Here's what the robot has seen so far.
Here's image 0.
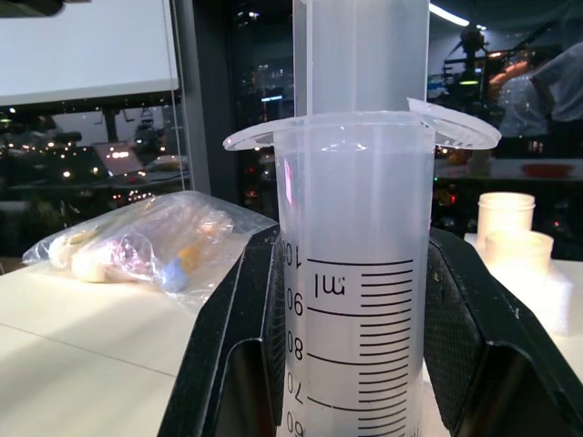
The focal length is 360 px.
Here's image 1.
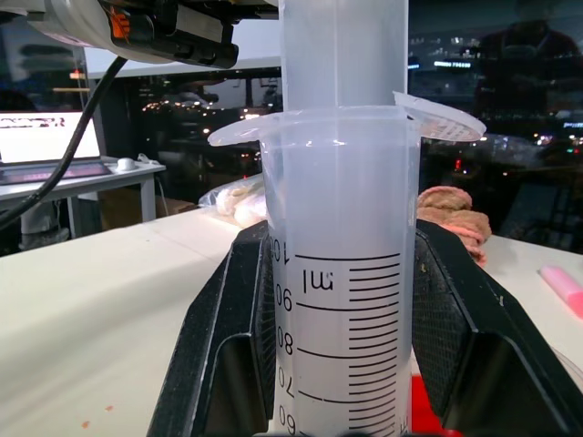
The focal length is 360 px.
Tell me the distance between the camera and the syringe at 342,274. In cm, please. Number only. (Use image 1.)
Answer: 7.0
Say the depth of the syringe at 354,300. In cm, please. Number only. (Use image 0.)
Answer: 7.1
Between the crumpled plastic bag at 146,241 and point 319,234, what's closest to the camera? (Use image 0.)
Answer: point 319,234
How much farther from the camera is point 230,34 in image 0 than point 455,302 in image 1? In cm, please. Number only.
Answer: 74.8
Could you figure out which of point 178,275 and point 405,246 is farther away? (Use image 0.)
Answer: point 178,275
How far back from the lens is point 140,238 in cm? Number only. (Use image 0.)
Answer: 46.0
